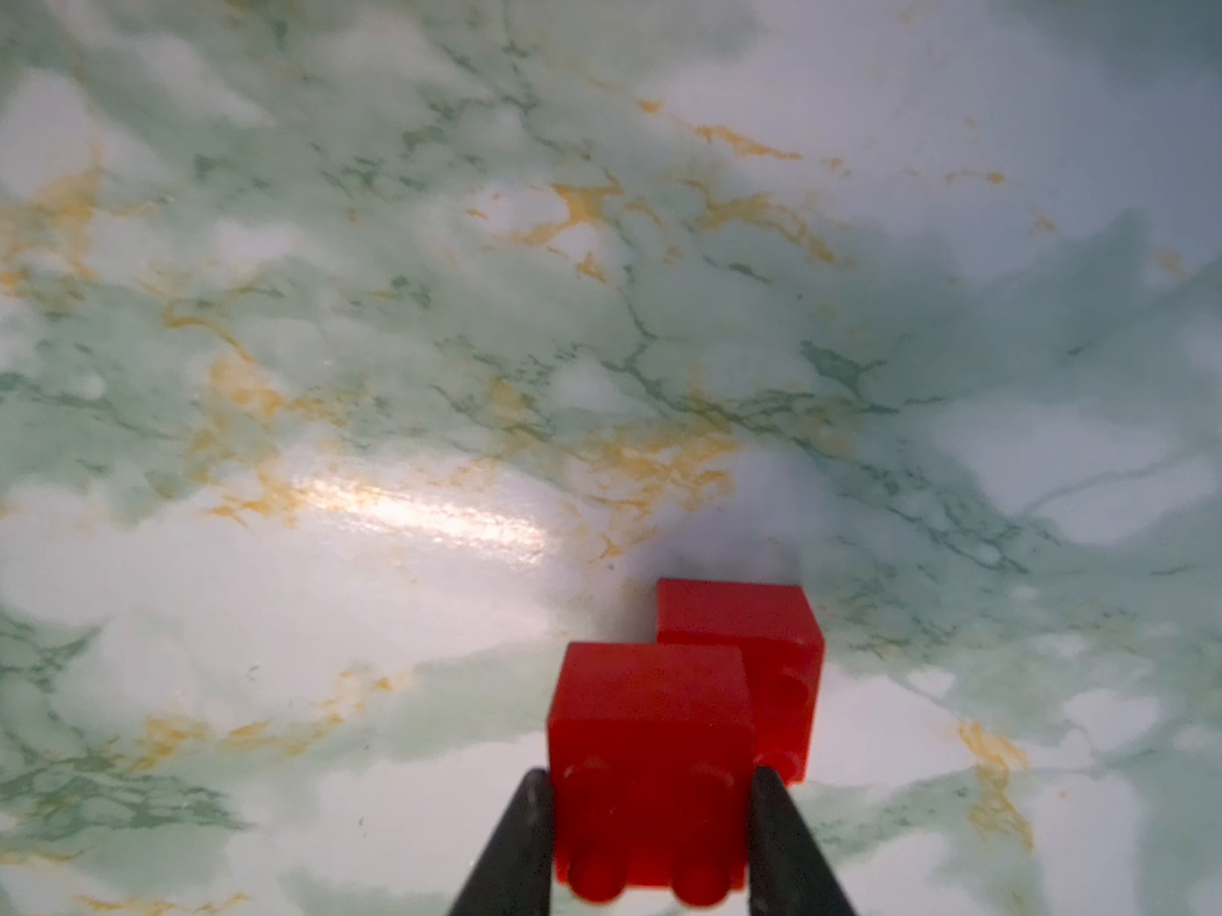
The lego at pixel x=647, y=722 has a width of 2.9 cm.
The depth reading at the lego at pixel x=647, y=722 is 8.3 cm.
